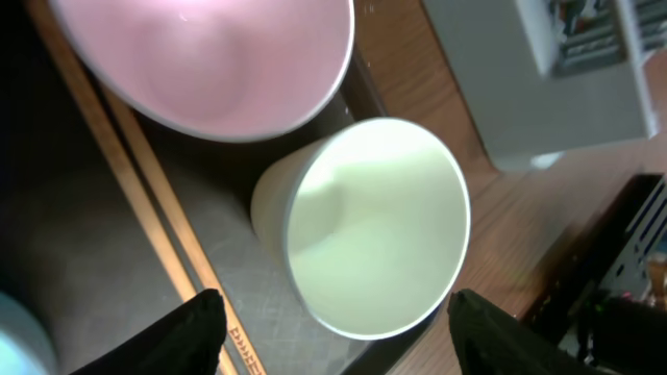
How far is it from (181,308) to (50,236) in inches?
3.98

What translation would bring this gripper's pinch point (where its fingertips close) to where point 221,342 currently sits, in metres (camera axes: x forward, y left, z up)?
(0.002, 0.032, -0.011)

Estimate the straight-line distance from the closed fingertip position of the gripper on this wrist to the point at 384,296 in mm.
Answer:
48

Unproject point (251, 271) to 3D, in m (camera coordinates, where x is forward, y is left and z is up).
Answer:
(0.179, 0.045, -0.044)

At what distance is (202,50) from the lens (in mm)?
157

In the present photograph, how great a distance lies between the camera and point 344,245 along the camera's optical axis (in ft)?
0.60

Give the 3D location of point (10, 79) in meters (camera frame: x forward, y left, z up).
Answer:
(0.130, 0.126, 0.042)

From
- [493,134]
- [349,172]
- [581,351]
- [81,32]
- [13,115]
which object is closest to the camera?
[81,32]

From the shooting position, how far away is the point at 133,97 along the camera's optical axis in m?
0.08

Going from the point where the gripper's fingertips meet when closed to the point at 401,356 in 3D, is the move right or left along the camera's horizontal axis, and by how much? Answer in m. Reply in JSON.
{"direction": "right", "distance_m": 0.045}

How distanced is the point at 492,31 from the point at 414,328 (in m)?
0.20

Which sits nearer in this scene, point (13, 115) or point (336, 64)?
point (336, 64)

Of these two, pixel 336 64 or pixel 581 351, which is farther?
pixel 581 351

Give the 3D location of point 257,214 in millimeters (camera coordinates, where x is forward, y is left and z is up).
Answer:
(160, 37, -12)

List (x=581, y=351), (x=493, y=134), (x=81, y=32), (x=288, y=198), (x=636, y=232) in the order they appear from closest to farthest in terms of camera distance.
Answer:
(x=81, y=32) → (x=288, y=198) → (x=493, y=134) → (x=581, y=351) → (x=636, y=232)

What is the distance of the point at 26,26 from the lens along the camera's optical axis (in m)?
0.13

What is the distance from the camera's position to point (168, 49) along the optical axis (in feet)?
0.49

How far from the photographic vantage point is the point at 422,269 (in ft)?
0.45

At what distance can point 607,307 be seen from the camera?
0.928 ft

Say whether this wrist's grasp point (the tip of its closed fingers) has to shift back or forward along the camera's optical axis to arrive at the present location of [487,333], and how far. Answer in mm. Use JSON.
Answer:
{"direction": "back", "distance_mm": 20}

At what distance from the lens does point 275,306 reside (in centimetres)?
18.6

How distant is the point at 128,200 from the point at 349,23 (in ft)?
0.40

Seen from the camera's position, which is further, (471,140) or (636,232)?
(636,232)

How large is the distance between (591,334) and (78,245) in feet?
1.24

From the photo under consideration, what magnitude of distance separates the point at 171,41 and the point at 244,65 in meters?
0.03

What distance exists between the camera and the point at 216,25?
155 mm

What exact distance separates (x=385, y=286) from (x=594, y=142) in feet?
0.53
